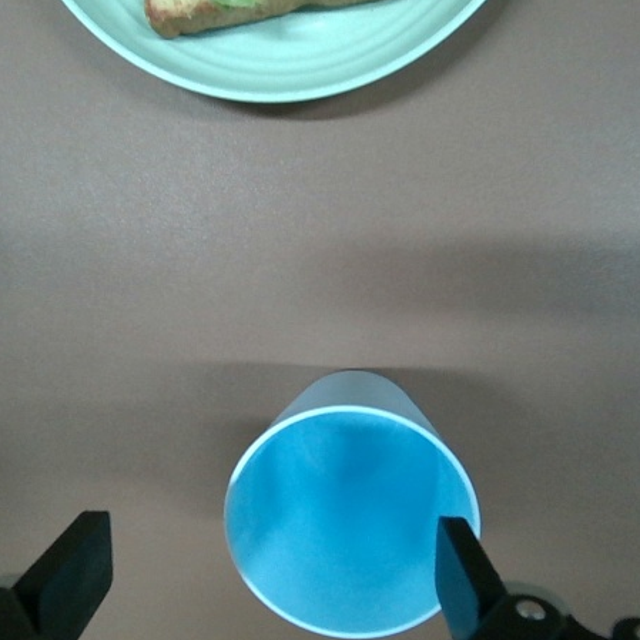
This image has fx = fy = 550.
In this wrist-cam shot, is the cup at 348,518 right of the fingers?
yes
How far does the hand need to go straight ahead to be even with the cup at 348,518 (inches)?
Looks like 2.6 in.
